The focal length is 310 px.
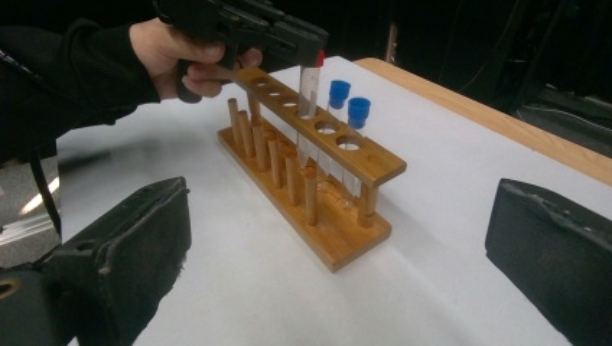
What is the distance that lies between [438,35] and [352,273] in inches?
57.74

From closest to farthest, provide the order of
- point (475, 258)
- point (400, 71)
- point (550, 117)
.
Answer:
point (475, 258), point (400, 71), point (550, 117)

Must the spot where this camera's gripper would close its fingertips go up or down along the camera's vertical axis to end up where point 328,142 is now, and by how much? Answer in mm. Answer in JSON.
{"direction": "up", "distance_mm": 34}

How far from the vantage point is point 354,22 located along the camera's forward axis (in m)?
1.49

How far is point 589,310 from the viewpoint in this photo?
0.06 metres

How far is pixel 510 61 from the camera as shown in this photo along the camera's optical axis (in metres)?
1.46

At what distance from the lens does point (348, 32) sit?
4.942ft

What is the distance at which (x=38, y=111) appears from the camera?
28.4 cm

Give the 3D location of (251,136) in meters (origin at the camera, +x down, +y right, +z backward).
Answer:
(-0.041, -0.058, -0.344)

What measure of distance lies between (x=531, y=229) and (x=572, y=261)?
0.40 inches

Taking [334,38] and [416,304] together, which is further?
[334,38]

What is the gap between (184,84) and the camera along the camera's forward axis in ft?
0.98

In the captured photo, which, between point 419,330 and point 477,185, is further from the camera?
point 477,185

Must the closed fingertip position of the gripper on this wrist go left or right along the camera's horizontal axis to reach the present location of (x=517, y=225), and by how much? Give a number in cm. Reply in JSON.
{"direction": "right", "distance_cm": 4.3}

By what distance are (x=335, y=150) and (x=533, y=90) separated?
71.12 inches

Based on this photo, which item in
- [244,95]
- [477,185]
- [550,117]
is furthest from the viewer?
[550,117]

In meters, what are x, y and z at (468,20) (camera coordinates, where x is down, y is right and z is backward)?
(-0.641, 0.686, -1.303)

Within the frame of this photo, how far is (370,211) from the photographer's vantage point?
0.26 m

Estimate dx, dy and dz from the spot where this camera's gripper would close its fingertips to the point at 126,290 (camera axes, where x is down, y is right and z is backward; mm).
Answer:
(14, -44, 52)

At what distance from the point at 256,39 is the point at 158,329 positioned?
225mm

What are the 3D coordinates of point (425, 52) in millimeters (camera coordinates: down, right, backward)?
(-579, 576, -1491)

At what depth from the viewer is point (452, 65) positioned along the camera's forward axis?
1436 millimetres

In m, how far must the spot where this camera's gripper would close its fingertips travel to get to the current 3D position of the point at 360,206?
0.16

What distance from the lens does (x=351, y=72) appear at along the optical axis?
1.888 feet

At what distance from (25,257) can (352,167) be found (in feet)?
4.30

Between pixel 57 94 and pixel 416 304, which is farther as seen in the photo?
pixel 57 94

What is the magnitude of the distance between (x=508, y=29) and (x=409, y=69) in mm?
439
